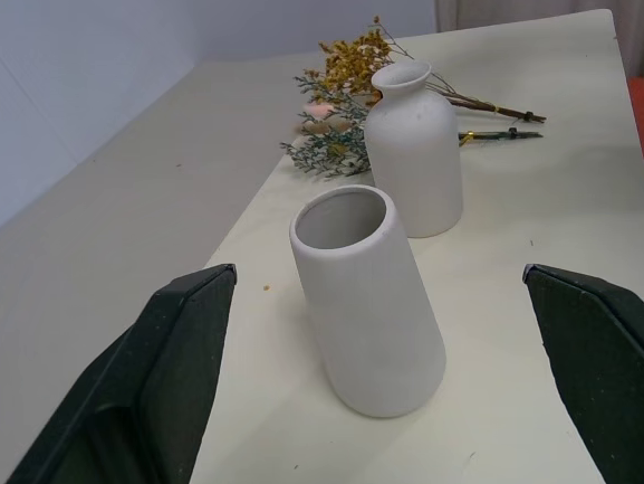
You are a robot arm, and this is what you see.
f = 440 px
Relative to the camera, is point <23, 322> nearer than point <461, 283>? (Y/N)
N.
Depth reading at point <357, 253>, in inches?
8.0 inches.
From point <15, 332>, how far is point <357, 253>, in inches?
16.0 inches.
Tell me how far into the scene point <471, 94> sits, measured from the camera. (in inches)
21.8 inches.
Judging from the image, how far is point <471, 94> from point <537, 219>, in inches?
10.0 inches.
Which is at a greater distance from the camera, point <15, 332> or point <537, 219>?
Point <15, 332>.
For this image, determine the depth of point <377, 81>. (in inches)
13.1 inches.
